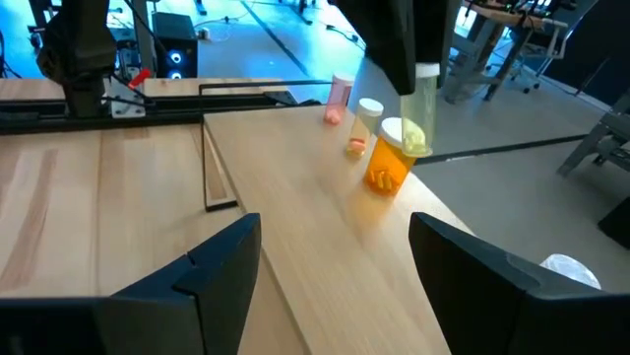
To face the pink bottle head-on, the arm should shift in its camera frame up.
Aiming the tool tip at the white cap seen at <370, 107> without moving forward requires 4.8 cm right and 0.4 cm up.
